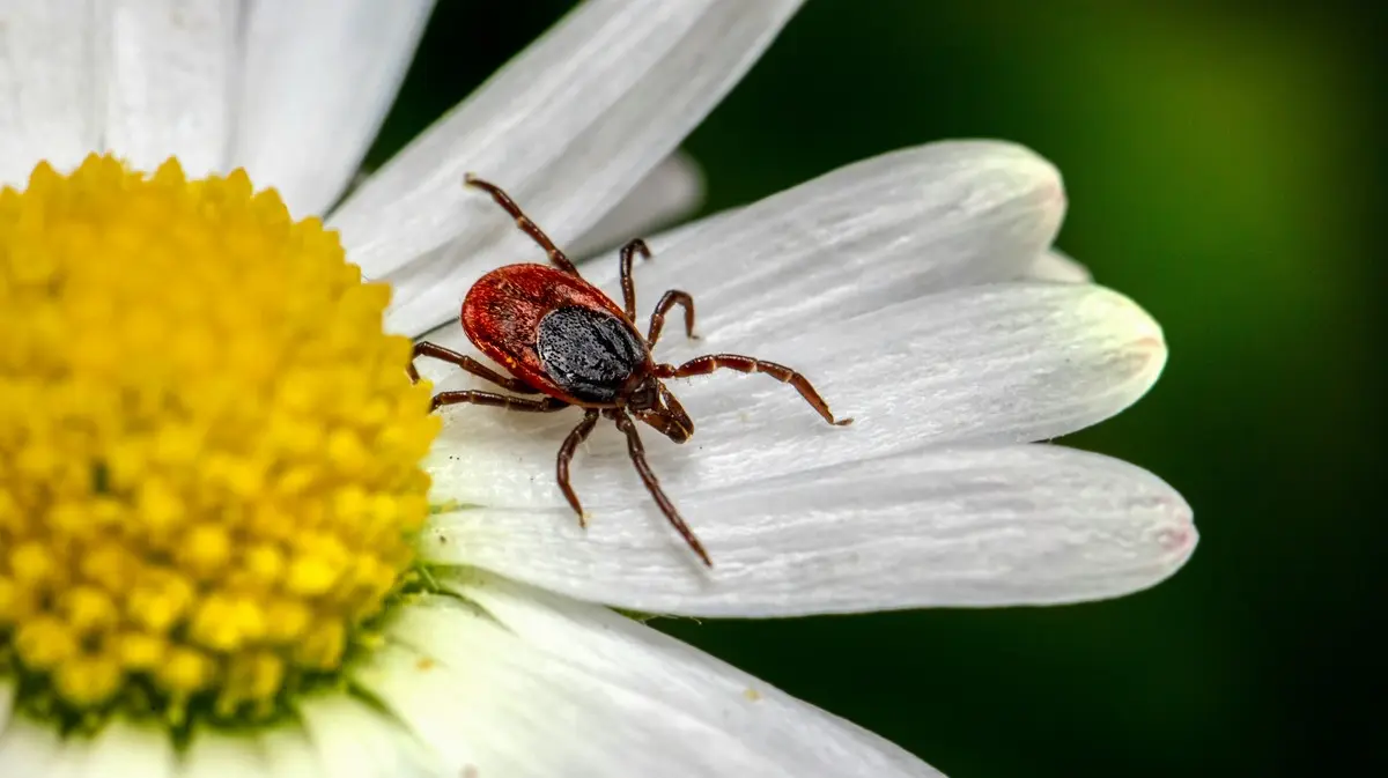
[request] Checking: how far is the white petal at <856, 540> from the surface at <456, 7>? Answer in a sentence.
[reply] That's roughly 2 centimetres.
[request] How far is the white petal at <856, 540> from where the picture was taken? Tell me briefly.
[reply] 3 centimetres from the camera.
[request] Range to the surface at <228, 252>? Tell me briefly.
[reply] About 3 centimetres.
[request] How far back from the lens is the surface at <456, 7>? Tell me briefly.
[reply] About 5 centimetres.
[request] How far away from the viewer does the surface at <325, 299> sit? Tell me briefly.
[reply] Maybe 3 centimetres.
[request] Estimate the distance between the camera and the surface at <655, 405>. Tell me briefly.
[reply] Approximately 4 centimetres.
